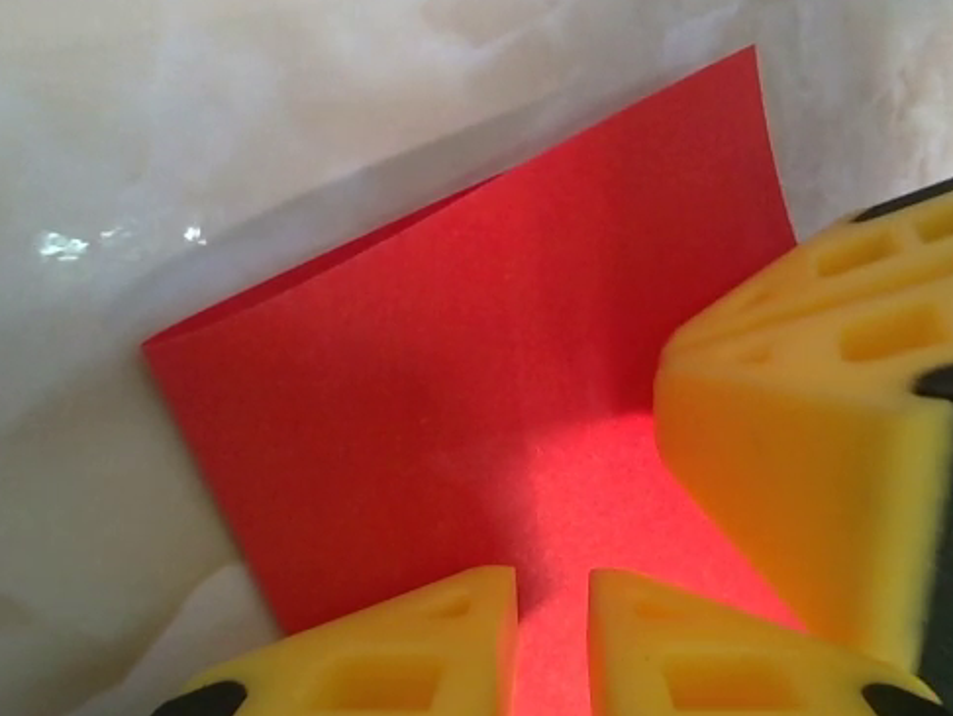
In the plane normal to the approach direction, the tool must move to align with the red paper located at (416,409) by 0.6 inches left and 1.0 inches up.
